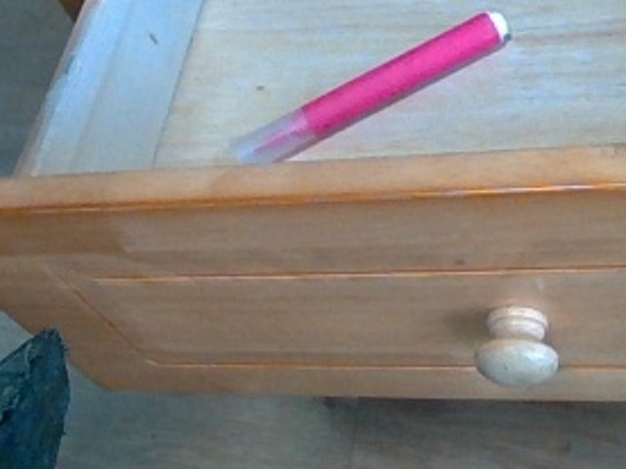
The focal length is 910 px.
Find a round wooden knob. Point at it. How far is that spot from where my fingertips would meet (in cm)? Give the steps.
Where the fingertips would meet: at (417, 354), depth ≈ 10.0 cm
Round wooden knob: at (518, 356), depth ≈ 26.8 cm
Forward = object depth − fingertip depth = 26.8 − 10.0 = 16.8 cm
Right of the fingertips ≈ 4.3 cm
Down from the fingertips ≈ 3.9 cm
Total distance = √(forward² + right² + down²) = √(16.8² + 4.3² + 3.9²) = 17.8 cm
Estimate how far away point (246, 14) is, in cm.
45.4
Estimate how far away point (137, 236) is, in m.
0.27
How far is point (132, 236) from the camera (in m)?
0.27
